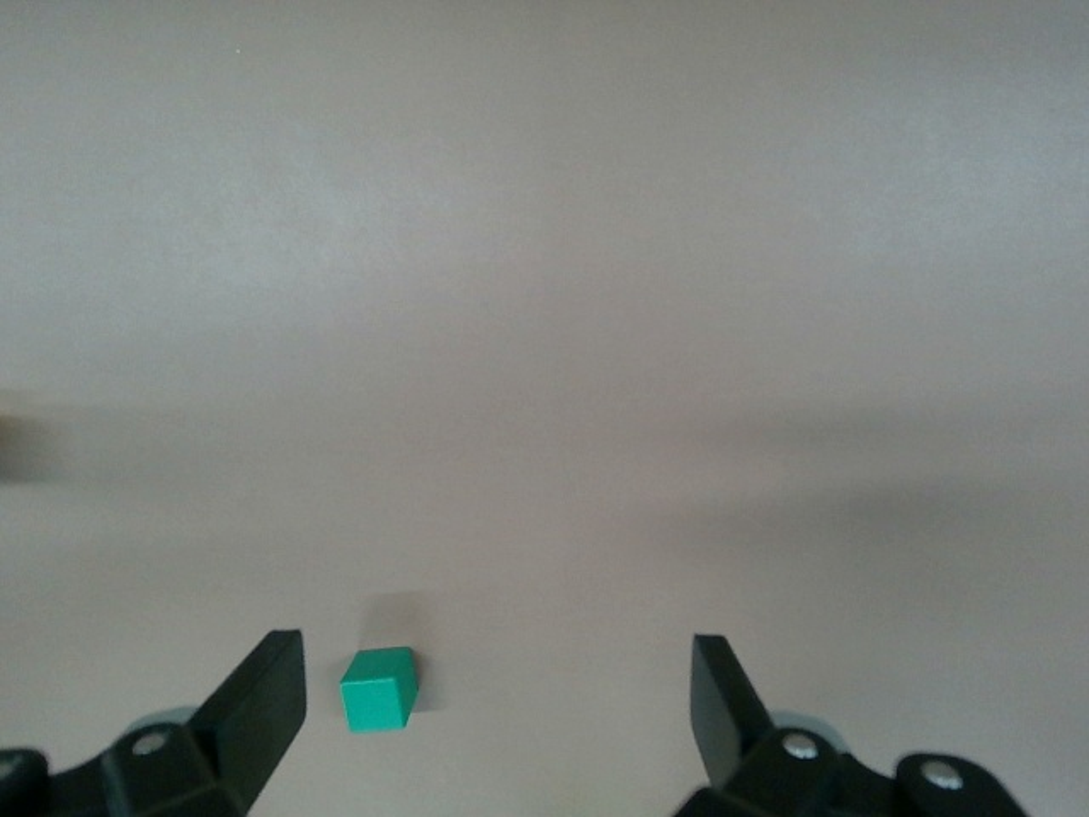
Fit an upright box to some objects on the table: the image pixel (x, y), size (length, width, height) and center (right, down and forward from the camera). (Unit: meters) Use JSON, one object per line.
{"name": "teal cube", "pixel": [378, 690], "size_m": [0.054, 0.051, 0.053], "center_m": [-0.138, 0.237, 0.567]}

